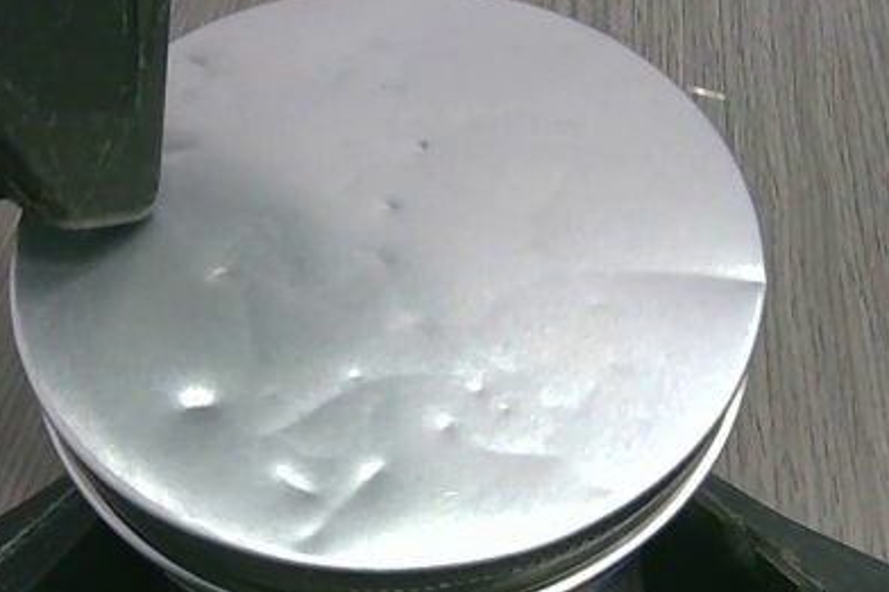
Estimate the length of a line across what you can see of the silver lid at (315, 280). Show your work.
True span ~ 7.7 cm
Opposite edges: (14, 280), (763, 280)
Span in the image = 763 - 14 = 749 px
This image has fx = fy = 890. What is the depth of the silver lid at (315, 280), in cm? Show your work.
Depth = focal length * true span / span in the image = 890 * 7.7 / 749 = 9.1 cm
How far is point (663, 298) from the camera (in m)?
0.09
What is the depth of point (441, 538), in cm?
7.7
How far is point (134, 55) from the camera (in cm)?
8.8
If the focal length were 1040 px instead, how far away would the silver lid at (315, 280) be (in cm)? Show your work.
Depth = focal length * true span / span in the image = 1040 * 7.7 / 749 = 10.7 cm
